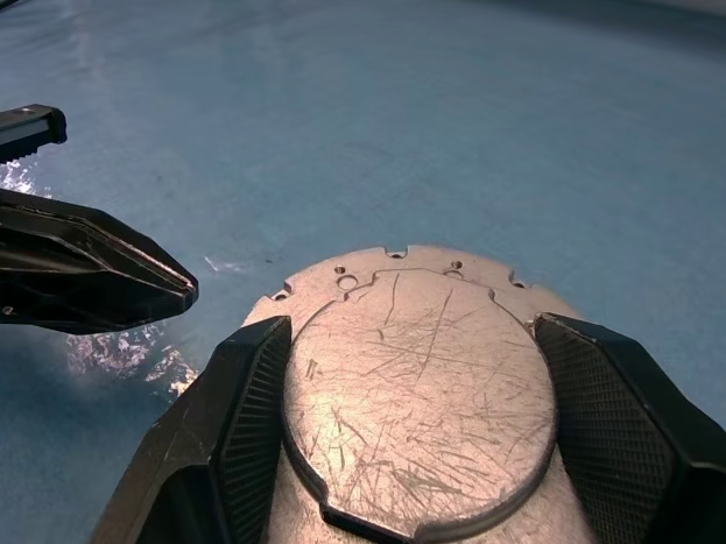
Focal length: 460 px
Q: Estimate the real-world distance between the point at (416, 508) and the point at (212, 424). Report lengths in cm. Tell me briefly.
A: The distance is about 3.6 cm.
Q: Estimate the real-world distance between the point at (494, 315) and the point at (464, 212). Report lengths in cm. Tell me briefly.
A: The distance is about 10.4 cm.
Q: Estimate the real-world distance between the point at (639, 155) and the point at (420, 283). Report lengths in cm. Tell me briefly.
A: The distance is about 17.7 cm.
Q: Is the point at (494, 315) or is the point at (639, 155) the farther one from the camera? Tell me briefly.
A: The point at (639, 155) is further.
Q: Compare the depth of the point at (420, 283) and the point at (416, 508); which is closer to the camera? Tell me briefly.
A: I'd say the point at (416, 508).
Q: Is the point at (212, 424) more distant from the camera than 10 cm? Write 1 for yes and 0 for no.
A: 0
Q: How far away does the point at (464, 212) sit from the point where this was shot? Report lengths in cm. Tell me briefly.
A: Estimated at 20.1 cm.
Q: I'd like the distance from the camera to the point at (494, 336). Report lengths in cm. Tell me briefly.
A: Close to 10.0 cm.
